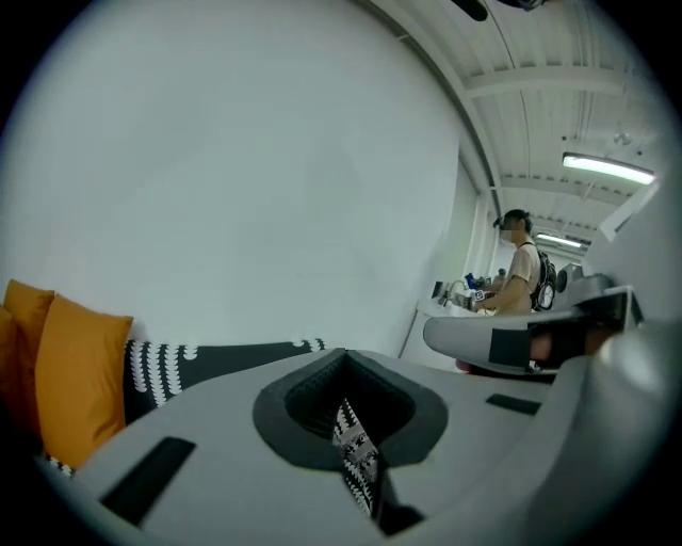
Ranking pixel (x=348, y=212) and pixel (x=419, y=285) by distance from the camera, which comes out farther?
Options: pixel (x=419, y=285) | pixel (x=348, y=212)
pixel (x=419, y=285)
which one closer to camera, pixel (x=393, y=211) or pixel (x=274, y=149)?
Options: pixel (x=393, y=211) | pixel (x=274, y=149)
pixel (x=274, y=149)
Of pixel (x=480, y=215) and pixel (x=209, y=358), which one is farther from the camera?
Options: pixel (x=480, y=215) | pixel (x=209, y=358)
pixel (x=480, y=215)
Need depth of pixel (x=216, y=370) from the camera.
Options: 32.0 inches | 66.3 inches | 137.2 inches | 15.5 inches
15.5 inches
What's the length of the vector from pixel (x=209, y=358) to pixel (x=348, y=212)?
Options: 28.2 inches | 59.0 inches
28.2 inches
